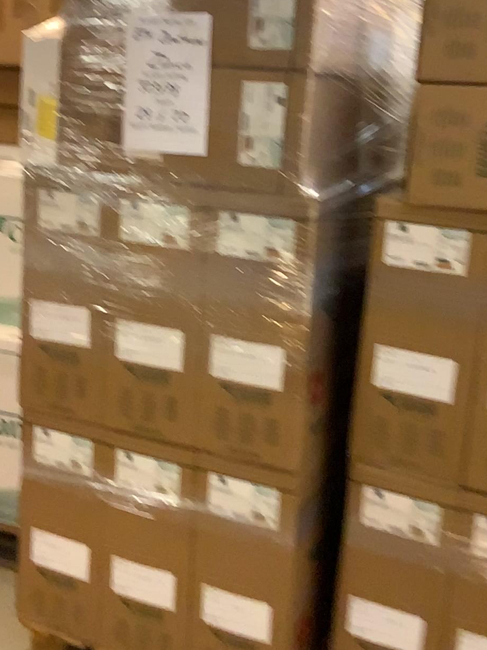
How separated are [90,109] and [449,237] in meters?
0.86

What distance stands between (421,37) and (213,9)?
440mm

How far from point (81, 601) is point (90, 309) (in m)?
0.80

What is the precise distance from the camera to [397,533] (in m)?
2.02

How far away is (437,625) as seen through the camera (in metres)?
2.03

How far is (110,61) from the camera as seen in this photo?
1867mm

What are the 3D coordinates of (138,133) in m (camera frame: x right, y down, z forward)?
(-0.24, -0.43, 1.88)

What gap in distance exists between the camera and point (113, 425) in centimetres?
210

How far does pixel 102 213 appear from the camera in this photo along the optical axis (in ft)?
6.46

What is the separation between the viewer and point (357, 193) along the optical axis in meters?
2.03

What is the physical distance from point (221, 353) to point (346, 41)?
0.78m

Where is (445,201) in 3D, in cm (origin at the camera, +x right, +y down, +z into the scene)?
(43, -26, 179)

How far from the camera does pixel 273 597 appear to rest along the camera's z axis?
6.78 ft

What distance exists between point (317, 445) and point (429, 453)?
35 cm

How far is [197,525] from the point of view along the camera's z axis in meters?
2.08

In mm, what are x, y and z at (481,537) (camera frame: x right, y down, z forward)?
(529, 470, 1936)

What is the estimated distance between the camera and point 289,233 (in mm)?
1820

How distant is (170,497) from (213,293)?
540 mm
